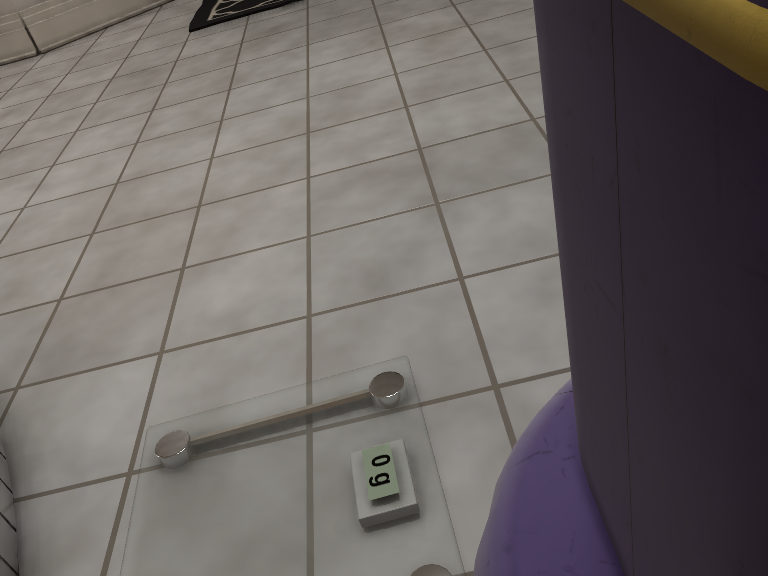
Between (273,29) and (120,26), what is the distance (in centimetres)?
91.9

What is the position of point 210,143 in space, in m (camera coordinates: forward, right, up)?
(1.495, -0.368, 0.306)

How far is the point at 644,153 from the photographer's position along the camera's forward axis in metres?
0.18

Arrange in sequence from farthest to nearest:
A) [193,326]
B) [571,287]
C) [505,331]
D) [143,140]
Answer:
1. [143,140]
2. [193,326]
3. [505,331]
4. [571,287]

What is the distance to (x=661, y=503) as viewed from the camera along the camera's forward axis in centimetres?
24.1

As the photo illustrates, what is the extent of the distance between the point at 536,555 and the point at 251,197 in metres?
0.98

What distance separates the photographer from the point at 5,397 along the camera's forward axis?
932 mm

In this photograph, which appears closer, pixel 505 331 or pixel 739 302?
pixel 739 302

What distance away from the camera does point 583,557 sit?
354 mm

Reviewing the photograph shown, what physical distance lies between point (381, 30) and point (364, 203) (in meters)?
0.91

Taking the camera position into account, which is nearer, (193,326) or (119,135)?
(193,326)

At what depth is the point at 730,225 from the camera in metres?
0.14

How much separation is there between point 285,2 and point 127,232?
1.38 m

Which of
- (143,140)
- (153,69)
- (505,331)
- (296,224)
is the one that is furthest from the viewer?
(153,69)

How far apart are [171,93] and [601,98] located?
1.82 meters

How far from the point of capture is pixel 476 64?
1.50 m

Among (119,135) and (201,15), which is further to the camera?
(201,15)

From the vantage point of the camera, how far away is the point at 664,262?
0.18 m

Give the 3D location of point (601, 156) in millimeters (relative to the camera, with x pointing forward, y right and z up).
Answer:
(213, 66, 40)

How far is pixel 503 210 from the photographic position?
101.1cm

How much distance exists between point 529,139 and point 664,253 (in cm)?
103.0

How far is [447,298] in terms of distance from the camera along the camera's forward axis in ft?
2.88

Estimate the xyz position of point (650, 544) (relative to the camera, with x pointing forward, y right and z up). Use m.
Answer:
(0.272, 0.103, -0.099)
